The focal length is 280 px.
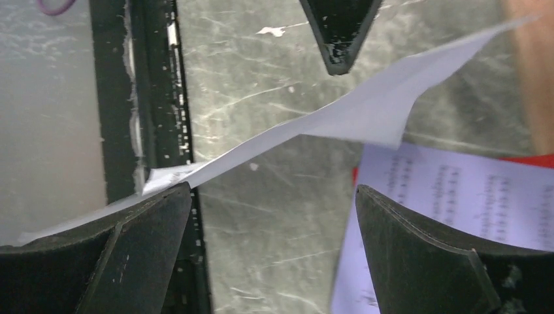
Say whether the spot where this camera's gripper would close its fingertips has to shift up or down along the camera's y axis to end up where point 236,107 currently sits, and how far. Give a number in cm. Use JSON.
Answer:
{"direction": "up", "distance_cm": 8.0}

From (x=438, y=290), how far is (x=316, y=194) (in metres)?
0.268

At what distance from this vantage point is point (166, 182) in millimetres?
355

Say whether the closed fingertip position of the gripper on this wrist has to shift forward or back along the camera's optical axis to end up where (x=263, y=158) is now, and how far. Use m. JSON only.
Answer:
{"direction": "forward", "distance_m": 0.200}

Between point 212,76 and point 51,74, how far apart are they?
22.9cm

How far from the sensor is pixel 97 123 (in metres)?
0.372

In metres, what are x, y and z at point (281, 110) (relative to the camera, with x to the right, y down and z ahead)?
(-0.001, -0.056, 0.353)

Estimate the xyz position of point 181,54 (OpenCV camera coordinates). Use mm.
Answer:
(-135, -135, 377)

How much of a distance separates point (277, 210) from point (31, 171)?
33.6 centimetres

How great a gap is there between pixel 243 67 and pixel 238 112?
6.0cm

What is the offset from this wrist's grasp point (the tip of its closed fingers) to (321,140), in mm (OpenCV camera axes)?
(54, -36, 195)

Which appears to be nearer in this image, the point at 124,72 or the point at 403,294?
the point at 403,294

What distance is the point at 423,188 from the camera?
322 millimetres

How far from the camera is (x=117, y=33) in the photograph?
1.254 feet

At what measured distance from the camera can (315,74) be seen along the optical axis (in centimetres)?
35.4

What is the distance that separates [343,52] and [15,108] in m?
0.466

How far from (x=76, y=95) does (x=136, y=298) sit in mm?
388

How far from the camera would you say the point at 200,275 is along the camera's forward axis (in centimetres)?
34.0

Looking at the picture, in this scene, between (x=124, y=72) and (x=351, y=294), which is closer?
(x=351, y=294)

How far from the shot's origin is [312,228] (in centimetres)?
33.4

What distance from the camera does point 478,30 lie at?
0.341m

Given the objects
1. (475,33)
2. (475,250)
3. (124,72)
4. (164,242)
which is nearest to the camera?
(475,250)

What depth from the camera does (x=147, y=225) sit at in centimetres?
10.4

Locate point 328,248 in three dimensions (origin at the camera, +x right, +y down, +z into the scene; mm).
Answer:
(54, 108, 330)

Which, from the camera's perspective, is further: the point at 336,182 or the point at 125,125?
the point at 125,125

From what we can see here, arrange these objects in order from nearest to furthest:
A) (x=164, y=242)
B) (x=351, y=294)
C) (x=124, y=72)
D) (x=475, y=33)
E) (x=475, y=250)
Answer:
(x=475, y=250) → (x=164, y=242) → (x=351, y=294) → (x=475, y=33) → (x=124, y=72)

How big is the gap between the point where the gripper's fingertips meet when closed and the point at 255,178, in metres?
0.200
